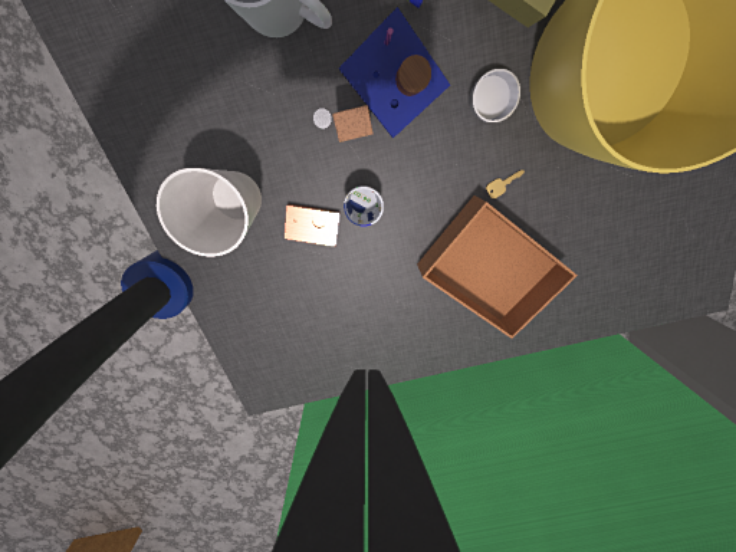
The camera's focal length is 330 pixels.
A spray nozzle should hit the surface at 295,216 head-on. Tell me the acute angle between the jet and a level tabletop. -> 90 deg
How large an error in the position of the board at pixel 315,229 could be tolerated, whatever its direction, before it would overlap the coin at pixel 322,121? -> 97 mm
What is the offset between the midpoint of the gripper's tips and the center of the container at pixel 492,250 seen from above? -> 203 mm
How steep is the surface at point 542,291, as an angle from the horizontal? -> 89 deg
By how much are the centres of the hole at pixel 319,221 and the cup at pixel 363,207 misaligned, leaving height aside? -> 64 mm
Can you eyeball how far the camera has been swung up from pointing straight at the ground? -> 23 deg
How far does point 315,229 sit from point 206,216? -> 133 mm
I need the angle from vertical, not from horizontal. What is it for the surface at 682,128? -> 7 deg
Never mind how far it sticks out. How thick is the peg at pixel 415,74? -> 34 mm
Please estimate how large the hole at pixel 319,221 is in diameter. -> 18 mm
